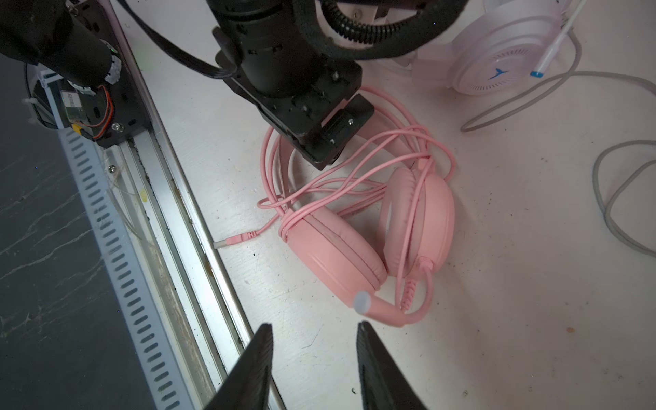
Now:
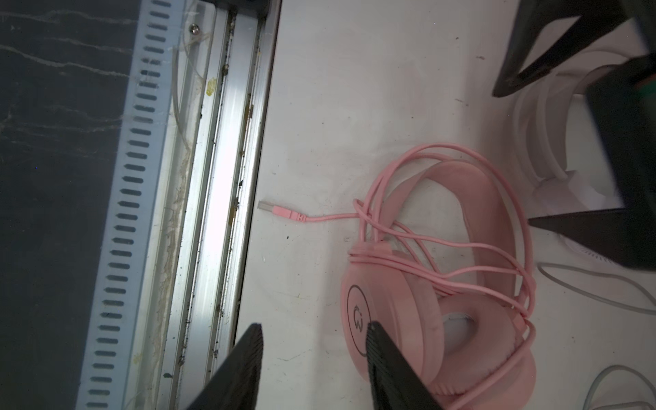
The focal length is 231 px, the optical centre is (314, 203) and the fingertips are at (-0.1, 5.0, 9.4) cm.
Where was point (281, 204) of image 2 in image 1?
[233, 234]
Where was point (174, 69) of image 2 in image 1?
[115, 203]
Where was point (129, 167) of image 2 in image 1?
[124, 286]
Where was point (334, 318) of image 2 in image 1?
[324, 288]
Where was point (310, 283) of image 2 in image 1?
[290, 275]
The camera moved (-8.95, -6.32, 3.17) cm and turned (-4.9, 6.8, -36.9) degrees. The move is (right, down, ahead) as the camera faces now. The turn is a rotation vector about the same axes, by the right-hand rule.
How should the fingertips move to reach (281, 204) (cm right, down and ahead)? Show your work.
In image 1: (233, 234)
Lens distortion: small
With the camera's turn undone = (233, 234) rotated by (4.9, -6.8, 36.9) degrees = (206, 150)
Parallax in x = 206 - 281 = -75 px
Pixels from centre = 206 - 314 = -108 px
Depth = (focal length * move right - pixels from centre * move ahead) / parallax = (231 * (-8.95) - (-108) * 3.17) / (-75) = (-2067.45 - (-342.36)) / (-75) = -1725.09 / (-75) = 23.0 cm
Right of the camera = (x - centre x) * depth / focal length = (281 - 314) * 23.0 / 231 = -3.3 cm
Down from the camera = (y - centre y) * depth / focal length = (204 - 203) * 23.0 / 231 = 0.1 cm
From the fingertips = (right, down, depth) - fingertips = (-3.3, 0.1, 23.0) - (-0.1, 5.0, 9.4) = (-3.2, -4.9, 13.6) cm
Would closing now pinch that exact spot? no
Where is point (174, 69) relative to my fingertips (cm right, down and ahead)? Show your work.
In image 1: (115, 203)
Lens distortion: small
With the camera's turn undone = (115, 203) rotated by (4.9, -6.8, 36.9) degrees = (111, 37)
Parallax in x = 111 - 174 = -63 px
Pixels from centre = 111 - 314 = -203 px
Depth = (focal length * move right - pixels from centre * move ahead) / parallax = (231 * (-8.95) - (-203) * 3.17) / (-63) = (-2067.45 - (-643.51)) / (-63) = -1423.94 / (-63) = 22.6 cm
Right of the camera ≈ -13.7 cm
Down from the camera ≈ -12.3 cm
From the fingertips = (right, down, depth) - fingertips = (-13.7, -12.3, 22.6) - (-0.1, 5.0, 9.4) = (-13.6, -17.3, 13.2) cm
Would closing now pinch that exact spot? no
